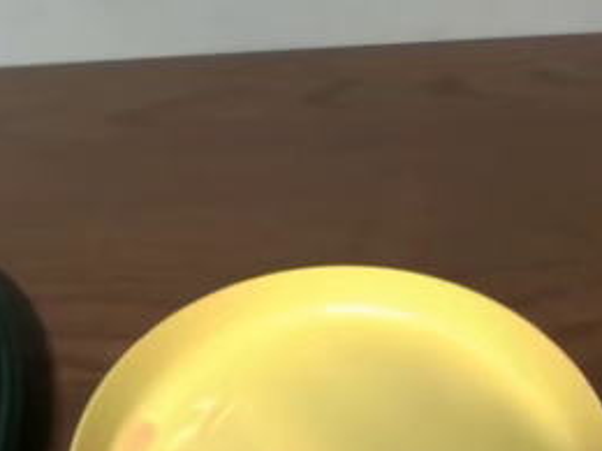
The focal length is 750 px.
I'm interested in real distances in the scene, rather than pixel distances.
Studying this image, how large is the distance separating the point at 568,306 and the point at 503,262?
0.040 meters

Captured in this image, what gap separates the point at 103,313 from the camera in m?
0.367

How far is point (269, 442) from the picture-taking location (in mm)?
296

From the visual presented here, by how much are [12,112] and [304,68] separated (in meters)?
0.223

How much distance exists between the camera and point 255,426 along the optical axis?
0.989 feet

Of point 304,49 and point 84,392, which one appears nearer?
point 84,392

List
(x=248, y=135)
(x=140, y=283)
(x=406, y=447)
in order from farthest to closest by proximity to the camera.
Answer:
(x=248, y=135) > (x=140, y=283) > (x=406, y=447)

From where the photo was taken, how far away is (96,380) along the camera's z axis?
1.093 feet

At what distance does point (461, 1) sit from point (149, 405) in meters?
0.417

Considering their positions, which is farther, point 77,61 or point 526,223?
point 77,61

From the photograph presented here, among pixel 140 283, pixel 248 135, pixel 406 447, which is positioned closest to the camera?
pixel 406 447

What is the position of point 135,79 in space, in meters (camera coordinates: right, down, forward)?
(-0.130, -0.115, 0.579)

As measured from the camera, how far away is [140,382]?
12.03 inches

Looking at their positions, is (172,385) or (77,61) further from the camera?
(77,61)

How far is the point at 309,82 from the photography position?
21.96 inches

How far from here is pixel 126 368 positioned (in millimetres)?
303

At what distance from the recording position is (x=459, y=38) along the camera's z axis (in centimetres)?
60.3

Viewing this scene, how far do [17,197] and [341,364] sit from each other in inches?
9.52

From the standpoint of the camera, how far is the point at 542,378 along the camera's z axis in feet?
0.970

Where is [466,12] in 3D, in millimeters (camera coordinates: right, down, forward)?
(132, -170, 589)

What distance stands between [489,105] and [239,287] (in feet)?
0.857

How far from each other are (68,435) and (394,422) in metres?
0.131

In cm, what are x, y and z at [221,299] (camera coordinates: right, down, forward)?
(-3.5, 3.2, 33.3)
